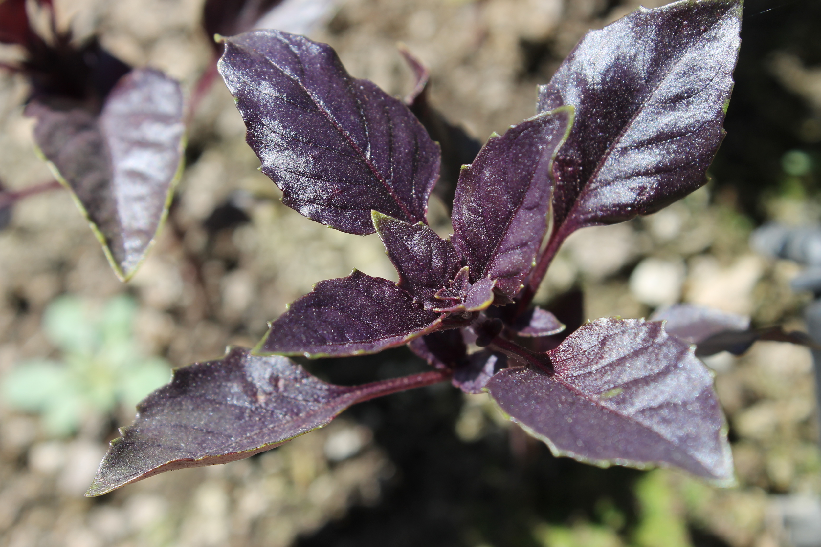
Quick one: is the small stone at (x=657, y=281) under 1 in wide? Yes
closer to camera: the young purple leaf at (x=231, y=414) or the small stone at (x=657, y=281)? The young purple leaf
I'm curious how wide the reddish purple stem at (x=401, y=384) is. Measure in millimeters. 2 mm
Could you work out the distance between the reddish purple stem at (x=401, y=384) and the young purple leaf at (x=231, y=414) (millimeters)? 24 mm
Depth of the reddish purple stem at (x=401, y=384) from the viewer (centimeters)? 10.8 cm
